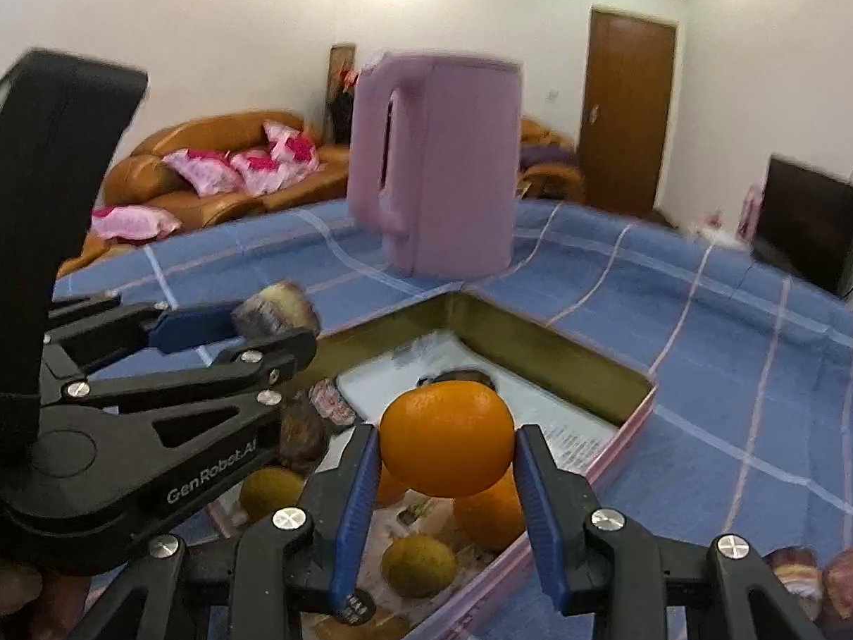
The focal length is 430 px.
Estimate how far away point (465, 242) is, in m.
0.40
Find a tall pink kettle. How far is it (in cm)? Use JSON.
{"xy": [440, 199], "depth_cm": 38.1}
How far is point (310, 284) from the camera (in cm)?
37.6
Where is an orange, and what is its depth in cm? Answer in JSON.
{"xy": [444, 435], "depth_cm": 10.9}
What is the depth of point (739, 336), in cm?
31.3
